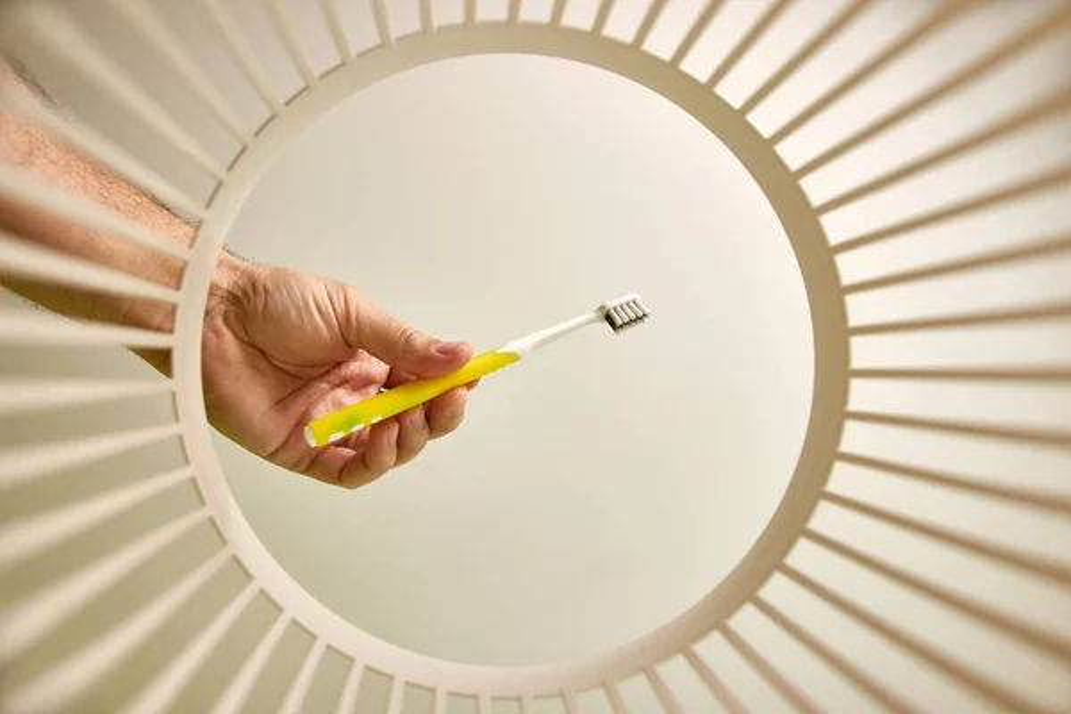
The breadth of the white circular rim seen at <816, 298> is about 30.9 cm.
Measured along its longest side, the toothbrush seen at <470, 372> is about 17.6 cm.
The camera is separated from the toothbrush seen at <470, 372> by 42.0 cm.
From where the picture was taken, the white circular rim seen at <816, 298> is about 39.9 cm away.
